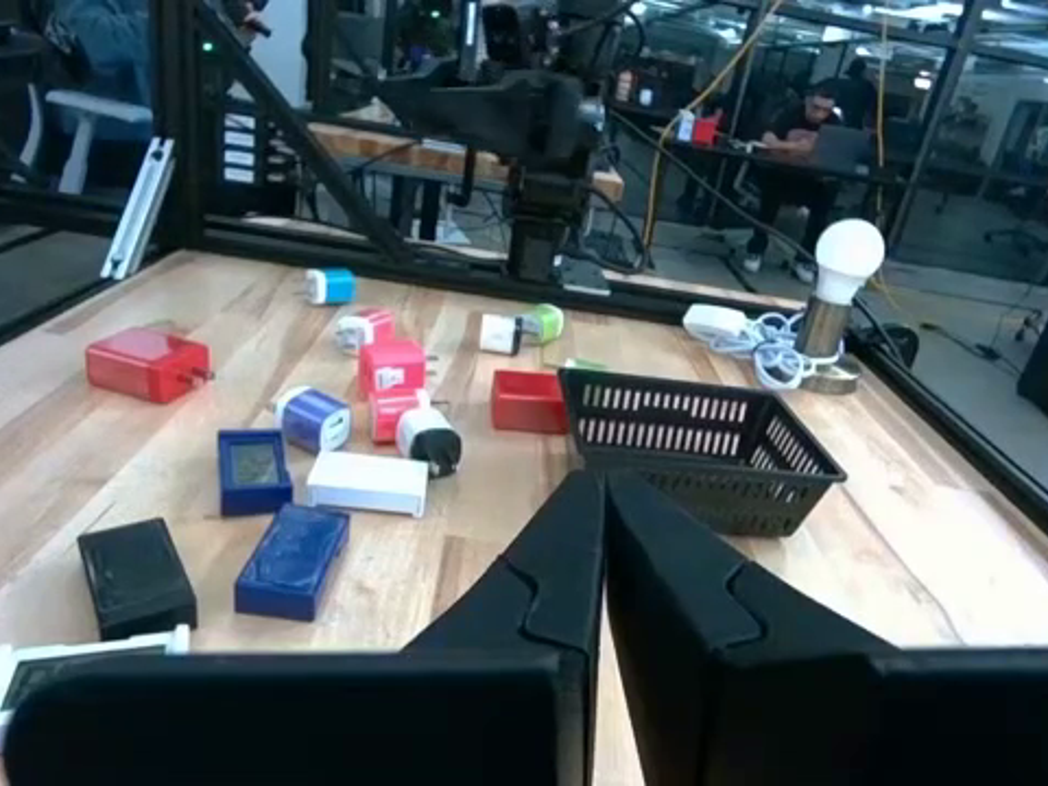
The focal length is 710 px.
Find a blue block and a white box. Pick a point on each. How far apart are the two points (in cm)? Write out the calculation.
Blue block: pixel (278, 590), depth ≈ 30.0 cm
White box: pixel (361, 481), depth ≈ 38.1 cm
Gap in the image plane ≈ 3.9 cm
Depth gap = 38.1 − 30.0 = 8.1 cm
Straight-line distance = √(gap in the image plane² + depth gap²) = √(3.9² + 8.1²) = 9.0 cm
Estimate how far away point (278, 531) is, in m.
0.331
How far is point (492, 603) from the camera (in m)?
0.066
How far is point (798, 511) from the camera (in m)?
0.415
